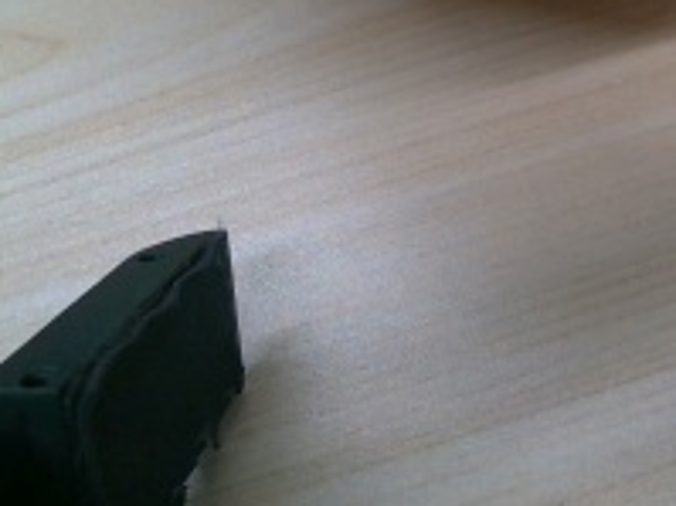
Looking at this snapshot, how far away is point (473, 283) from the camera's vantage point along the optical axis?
4.28 inches

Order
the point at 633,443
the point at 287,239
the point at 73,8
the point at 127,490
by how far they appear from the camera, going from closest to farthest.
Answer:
1. the point at 127,490
2. the point at 633,443
3. the point at 287,239
4. the point at 73,8

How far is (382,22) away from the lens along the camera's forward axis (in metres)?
0.13

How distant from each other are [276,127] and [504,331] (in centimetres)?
5.2

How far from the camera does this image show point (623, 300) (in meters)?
0.10

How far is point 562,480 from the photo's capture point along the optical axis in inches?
3.74

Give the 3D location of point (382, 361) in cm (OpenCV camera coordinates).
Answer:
(0.7, 1.6, 10.7)

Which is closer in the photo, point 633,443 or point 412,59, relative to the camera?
point 633,443

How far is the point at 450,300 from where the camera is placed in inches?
4.27

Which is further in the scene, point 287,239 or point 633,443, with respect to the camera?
point 287,239

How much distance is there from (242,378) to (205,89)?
0.175 ft

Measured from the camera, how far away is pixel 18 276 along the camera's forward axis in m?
0.12

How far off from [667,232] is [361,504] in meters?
0.06

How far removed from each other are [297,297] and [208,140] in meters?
0.03

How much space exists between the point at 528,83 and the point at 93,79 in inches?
3.01

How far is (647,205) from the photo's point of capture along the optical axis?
0.11 m

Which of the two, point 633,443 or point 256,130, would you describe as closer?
point 633,443

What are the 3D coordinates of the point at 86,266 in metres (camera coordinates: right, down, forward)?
(-0.038, 0.002, 0.121)

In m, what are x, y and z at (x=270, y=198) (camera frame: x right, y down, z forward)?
(-0.010, -0.009, 0.121)

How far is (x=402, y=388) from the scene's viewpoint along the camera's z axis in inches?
4.10

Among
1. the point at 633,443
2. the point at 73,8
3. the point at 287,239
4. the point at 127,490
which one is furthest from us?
the point at 73,8

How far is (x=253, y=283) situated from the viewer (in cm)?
11.6

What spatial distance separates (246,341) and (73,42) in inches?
2.70
